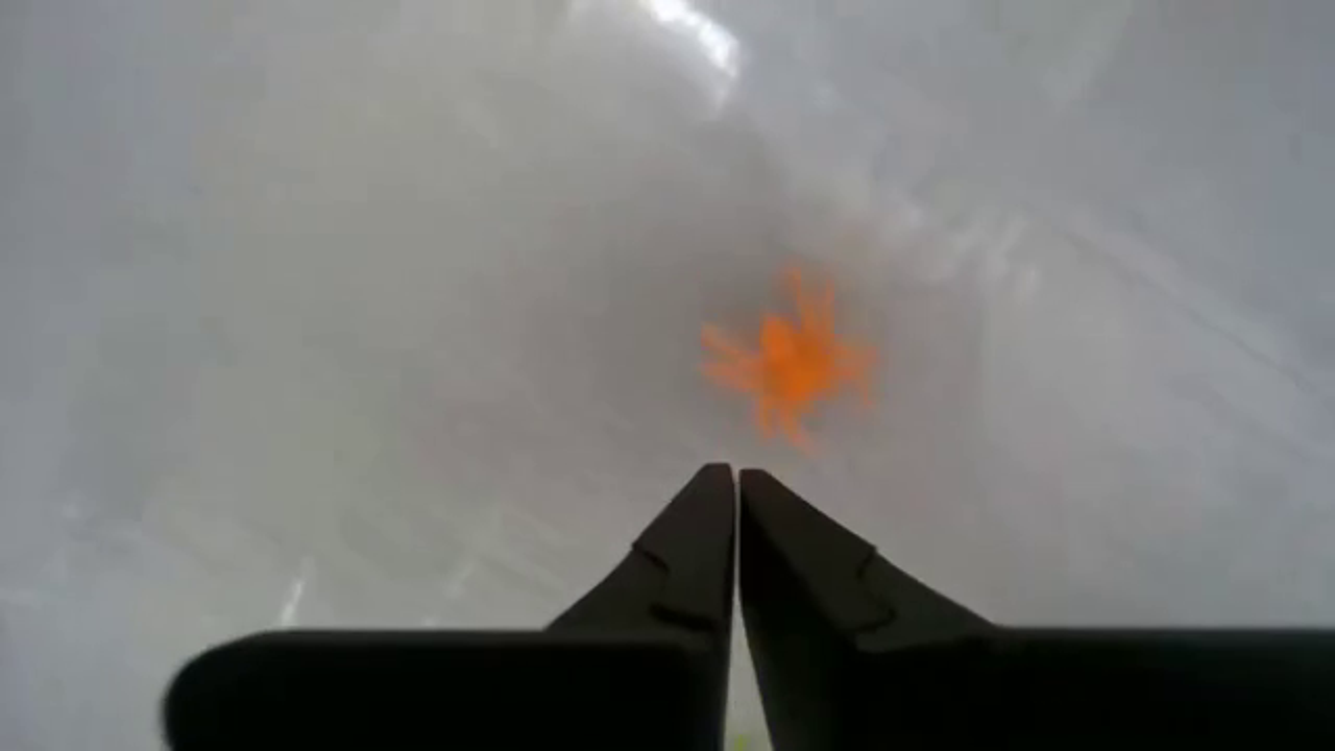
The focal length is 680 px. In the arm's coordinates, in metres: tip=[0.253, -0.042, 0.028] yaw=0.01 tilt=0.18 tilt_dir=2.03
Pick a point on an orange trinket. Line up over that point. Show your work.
Orange trinket: pixel (791, 361)
Going straight down, the gripper lands at: (744, 456)
Offset right in the image ≈ 0.008 m
Offset up in the image ≈ 0.018 m
Image right, in the arm's axes = (cos(yaw), sin(yaw)) = (cos(0.01), sin(0.01)) = (1.000, 0.010)
Image up, in the arm's axes = (-sin(yaw), cos(yaw)) = (-0.010, 1.000)
Move = offset right · image right + offset up · image up = 0.008 · (1.000, 0.010) + 0.018 · (-0.010, 1.000) = (0.008, 0.018) m
Goal = tip + move = (0.253, -0.042) + (0.008, 0.018) = (0.261, -0.024) m
Length of the move = √(0.008² + 0.018²) = 0.01970 m
Already lined up (within 0.02 m)? 0.01970 < 0.02, so yes
